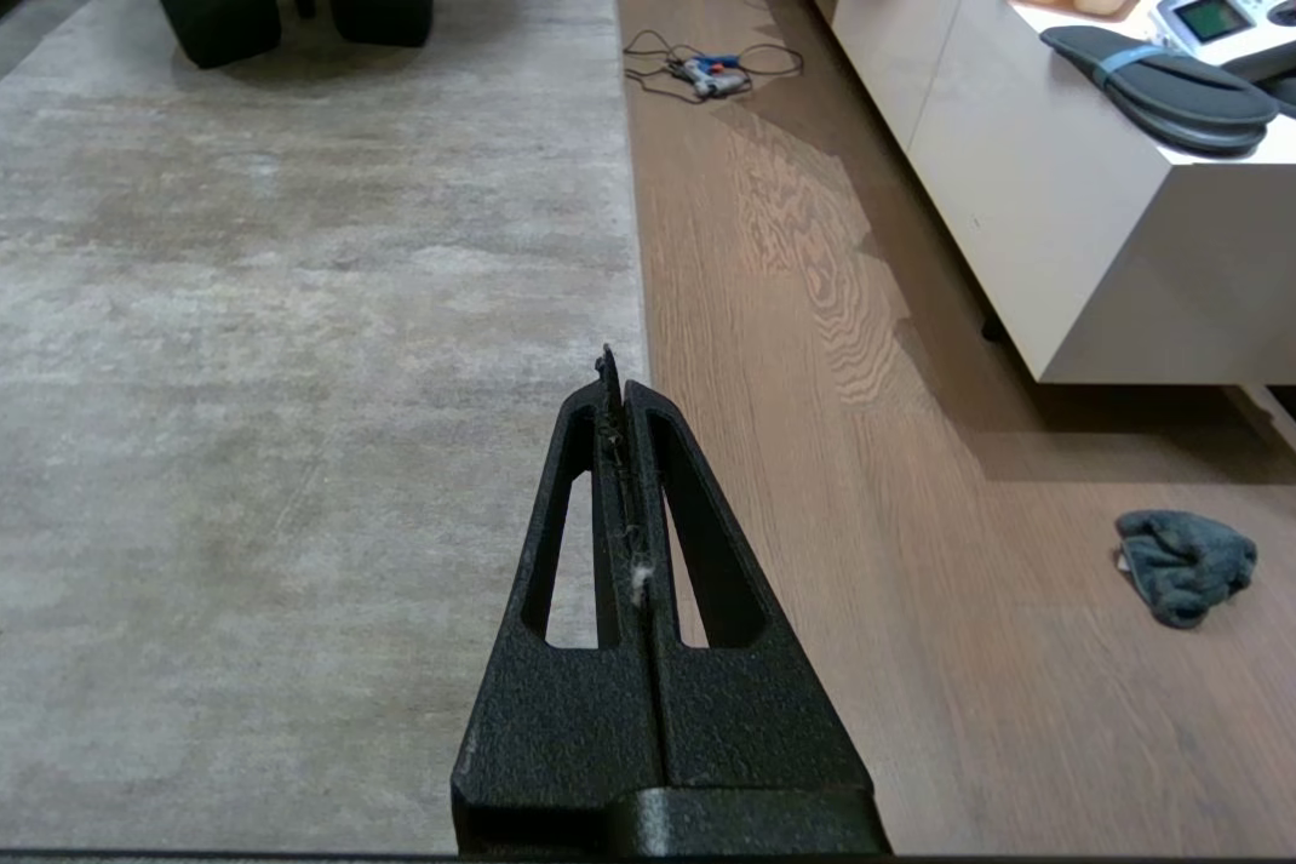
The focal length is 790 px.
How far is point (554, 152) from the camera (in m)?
1.56
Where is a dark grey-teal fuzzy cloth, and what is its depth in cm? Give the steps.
Pixel: (1187, 553)
Edges: (1159, 510), (1218, 602)
Apparent span = √((1218 − 1159)² + (602 − 510)²) = 109 px
Real span ≈ 11.9 cm
Depth = focal length × real span / apparent span = 790 × 11.9 / 109 = 86.2 cm
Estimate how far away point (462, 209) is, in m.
1.42
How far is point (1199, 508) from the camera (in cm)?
97.4
